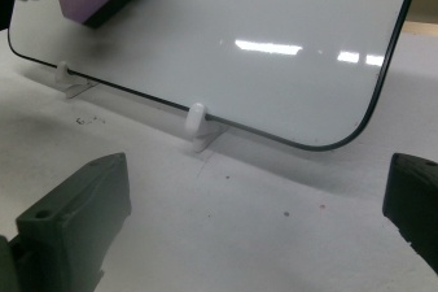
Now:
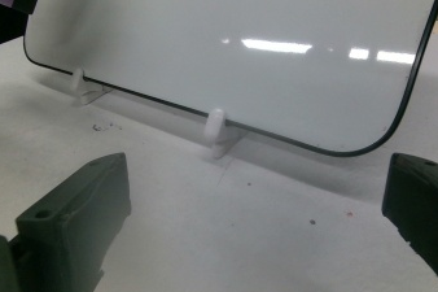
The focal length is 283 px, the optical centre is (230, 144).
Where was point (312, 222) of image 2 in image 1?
[287, 214]
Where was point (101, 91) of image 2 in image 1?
[86, 85]
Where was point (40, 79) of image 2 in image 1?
[24, 72]
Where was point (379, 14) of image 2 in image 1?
[352, 14]
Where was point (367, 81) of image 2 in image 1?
[340, 77]
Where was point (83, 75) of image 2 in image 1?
[68, 69]
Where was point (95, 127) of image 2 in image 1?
[78, 121]
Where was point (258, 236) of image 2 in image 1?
[233, 227]
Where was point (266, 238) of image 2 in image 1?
[241, 228]
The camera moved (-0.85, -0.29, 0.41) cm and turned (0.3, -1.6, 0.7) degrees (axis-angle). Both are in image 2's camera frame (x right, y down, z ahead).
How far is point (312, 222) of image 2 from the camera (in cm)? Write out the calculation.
Same point in image 1: (287, 214)
Lens distortion: small
Without the rotation = (287, 214) rotated by (-0.3, 1.6, -0.7) degrees = (296, 215)
Parallax in x = 296 − 312 = -16 px
Pixels from centre = 296 − 230 = 66 px
Depth = (focal length × move right − pixels from centre × move ahead) / parallax = (283 × (-0.85) − 66 × 0.41) / (-16) = (-240.55 − 27.06) / (-16) = -267.61 / (-16) = 16.7 cm
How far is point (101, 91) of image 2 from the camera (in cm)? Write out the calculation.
Same point in image 1: (86, 85)
Lens distortion: small
Without the rotation = (86, 85) rotated by (-0.3, 1.6, -0.7) degrees = (95, 89)
Parallax in x = 95 − 101 = -6 px, too small to triangulate
Depth ≈ 29.3 cm
